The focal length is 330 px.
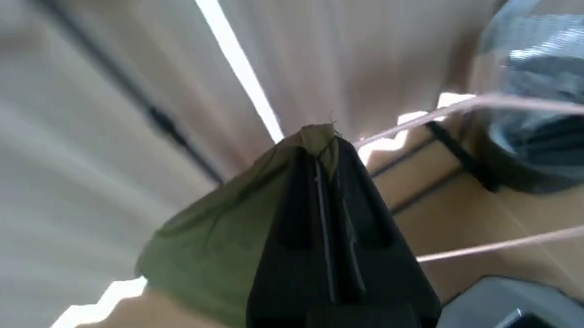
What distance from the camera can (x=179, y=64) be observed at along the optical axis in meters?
0.694

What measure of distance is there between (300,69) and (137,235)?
2.387 ft

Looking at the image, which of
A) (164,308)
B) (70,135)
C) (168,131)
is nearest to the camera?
(168,131)

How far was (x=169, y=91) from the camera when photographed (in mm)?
723

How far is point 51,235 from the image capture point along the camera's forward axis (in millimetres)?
860

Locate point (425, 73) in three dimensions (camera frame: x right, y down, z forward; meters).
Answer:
(0.455, -0.310, 1.101)

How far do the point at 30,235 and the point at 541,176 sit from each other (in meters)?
1.444

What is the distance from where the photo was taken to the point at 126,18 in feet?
1.909

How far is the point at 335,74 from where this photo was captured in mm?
897

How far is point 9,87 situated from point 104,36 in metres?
0.171

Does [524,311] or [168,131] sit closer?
[168,131]

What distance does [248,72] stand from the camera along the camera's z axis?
74.7cm

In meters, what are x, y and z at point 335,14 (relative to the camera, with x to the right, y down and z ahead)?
(0.103, -0.351, 0.763)

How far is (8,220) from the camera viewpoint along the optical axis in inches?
29.88

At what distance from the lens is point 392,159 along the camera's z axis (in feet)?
4.221

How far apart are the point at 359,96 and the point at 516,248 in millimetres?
708

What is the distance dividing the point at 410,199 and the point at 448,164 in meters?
0.202

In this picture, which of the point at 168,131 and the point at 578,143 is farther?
the point at 578,143

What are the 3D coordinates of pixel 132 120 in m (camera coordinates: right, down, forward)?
(-0.341, -0.095, 0.706)

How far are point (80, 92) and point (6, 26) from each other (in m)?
0.151

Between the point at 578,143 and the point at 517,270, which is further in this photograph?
the point at 517,270

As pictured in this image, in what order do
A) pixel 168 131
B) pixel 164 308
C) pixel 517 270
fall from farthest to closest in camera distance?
pixel 164 308 > pixel 517 270 > pixel 168 131

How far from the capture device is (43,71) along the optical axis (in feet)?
1.838
